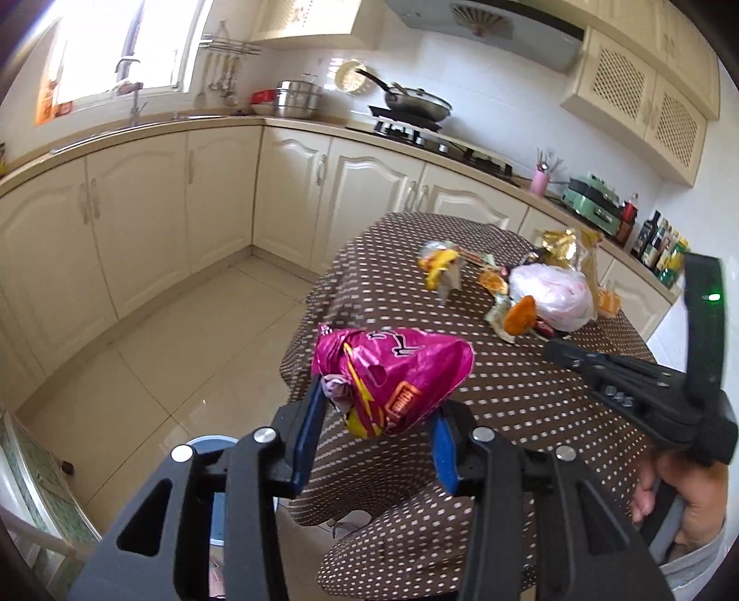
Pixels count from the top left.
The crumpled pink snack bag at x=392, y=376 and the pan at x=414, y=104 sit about 130 cm from each other.
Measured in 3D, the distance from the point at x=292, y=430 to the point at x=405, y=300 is 19 cm.
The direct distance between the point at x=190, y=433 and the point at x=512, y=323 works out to 92 cm.
